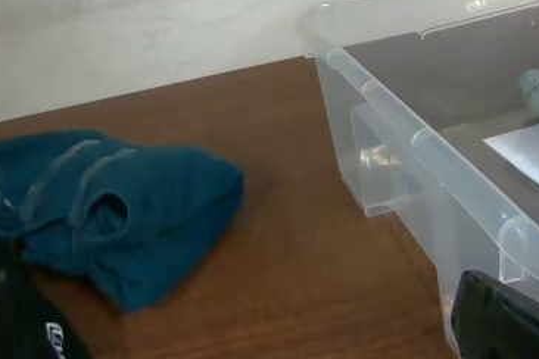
What lateral offset separates the container @ (423, 47) from the gripper's fingertips?
Answer: It's 6.0 in to the right.
Need depth of the container @ (423, 47) from the camera.
Answer: Close to 14.5 in.
